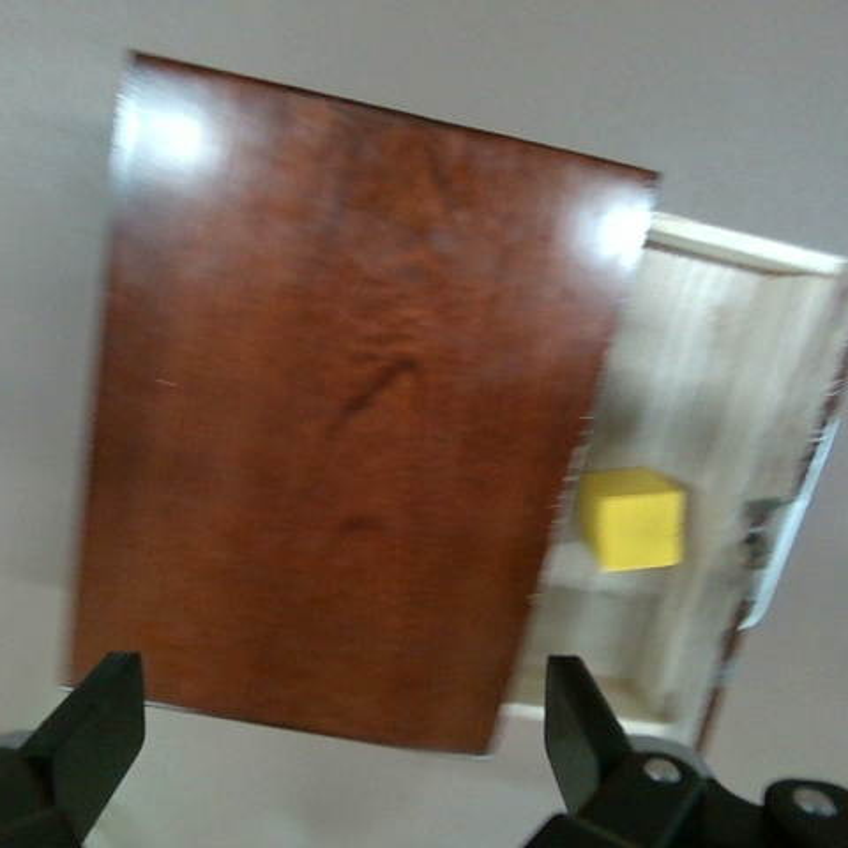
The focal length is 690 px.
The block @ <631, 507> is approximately 6 cm in width.
